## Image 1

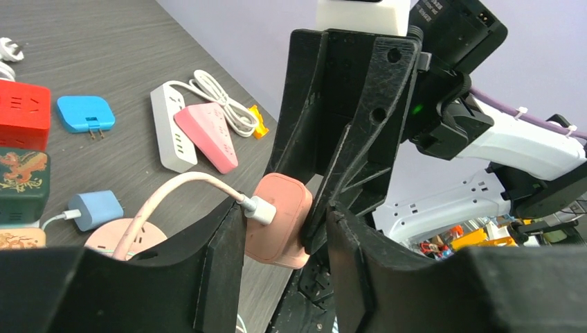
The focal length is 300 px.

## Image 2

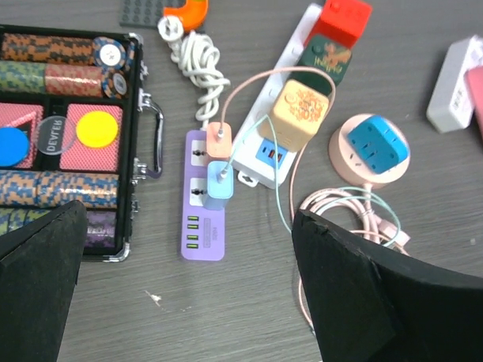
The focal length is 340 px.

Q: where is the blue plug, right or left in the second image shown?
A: right
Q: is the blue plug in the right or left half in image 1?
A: left
